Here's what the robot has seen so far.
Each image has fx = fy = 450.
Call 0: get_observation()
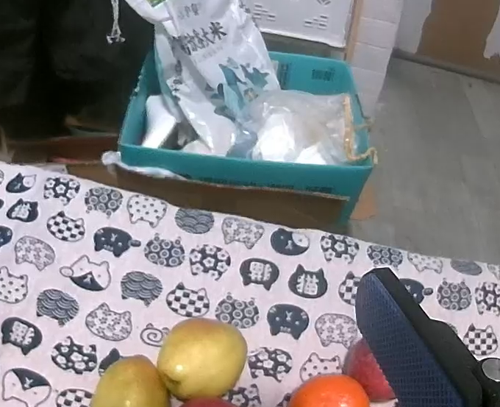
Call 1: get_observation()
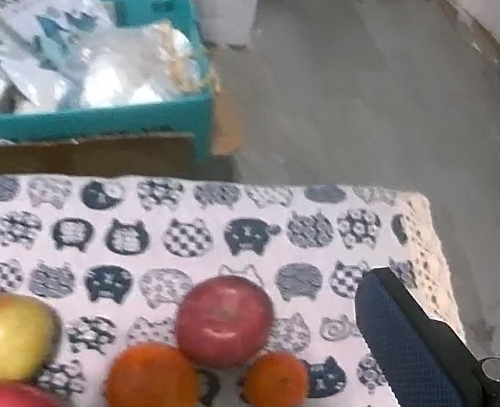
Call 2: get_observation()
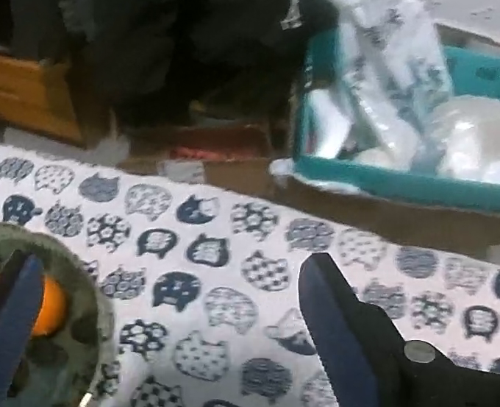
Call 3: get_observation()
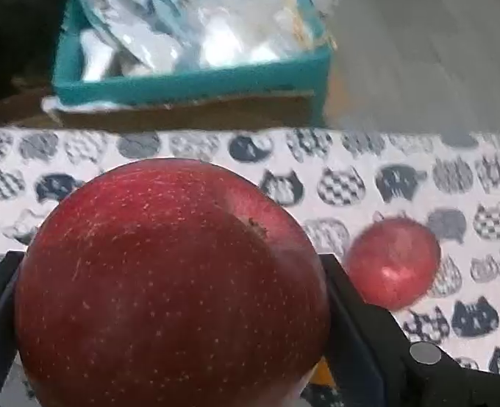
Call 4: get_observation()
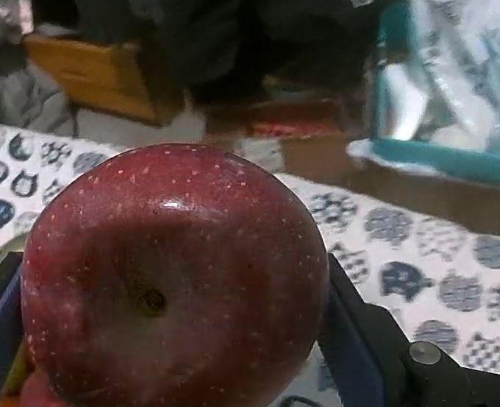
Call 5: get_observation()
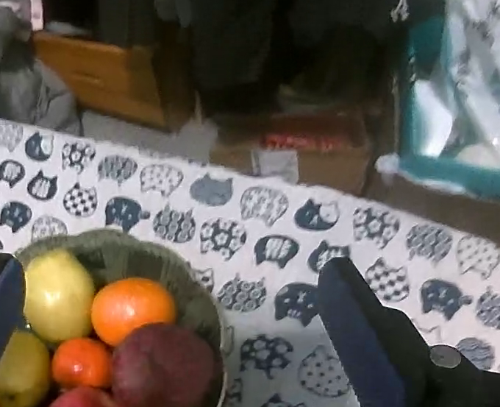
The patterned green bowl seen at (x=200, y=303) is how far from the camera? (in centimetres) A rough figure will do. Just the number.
33
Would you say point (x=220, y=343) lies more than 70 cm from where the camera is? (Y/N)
N
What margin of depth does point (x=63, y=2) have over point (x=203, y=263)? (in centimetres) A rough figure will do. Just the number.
50
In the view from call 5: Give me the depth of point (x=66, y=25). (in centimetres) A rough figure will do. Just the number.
88
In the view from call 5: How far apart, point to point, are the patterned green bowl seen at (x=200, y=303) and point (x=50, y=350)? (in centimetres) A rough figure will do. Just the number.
13
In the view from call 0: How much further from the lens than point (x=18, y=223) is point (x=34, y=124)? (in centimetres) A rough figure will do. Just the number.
47
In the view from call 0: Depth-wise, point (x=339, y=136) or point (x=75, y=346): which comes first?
point (x=75, y=346)
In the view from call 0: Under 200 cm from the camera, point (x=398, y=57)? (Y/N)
Y
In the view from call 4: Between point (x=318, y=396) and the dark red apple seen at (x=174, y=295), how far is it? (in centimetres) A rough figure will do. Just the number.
28
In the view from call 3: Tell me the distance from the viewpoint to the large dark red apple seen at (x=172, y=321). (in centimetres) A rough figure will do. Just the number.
7
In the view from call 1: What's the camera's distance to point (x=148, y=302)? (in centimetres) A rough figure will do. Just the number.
37
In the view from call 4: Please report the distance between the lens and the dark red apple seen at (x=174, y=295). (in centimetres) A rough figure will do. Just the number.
8
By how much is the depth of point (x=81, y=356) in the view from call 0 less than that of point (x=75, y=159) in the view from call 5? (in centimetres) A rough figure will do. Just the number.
8
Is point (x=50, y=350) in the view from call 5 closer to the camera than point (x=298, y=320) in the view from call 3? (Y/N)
N
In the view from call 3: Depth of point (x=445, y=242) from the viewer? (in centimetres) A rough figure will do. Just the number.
37
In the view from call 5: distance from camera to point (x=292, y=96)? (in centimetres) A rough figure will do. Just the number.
87
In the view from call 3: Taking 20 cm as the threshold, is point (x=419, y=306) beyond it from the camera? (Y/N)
Y
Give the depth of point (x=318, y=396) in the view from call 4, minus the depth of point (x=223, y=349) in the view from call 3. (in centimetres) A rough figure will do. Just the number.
25
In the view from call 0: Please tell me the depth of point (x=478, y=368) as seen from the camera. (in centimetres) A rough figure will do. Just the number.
8
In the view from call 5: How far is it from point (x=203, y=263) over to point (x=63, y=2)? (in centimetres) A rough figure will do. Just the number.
80
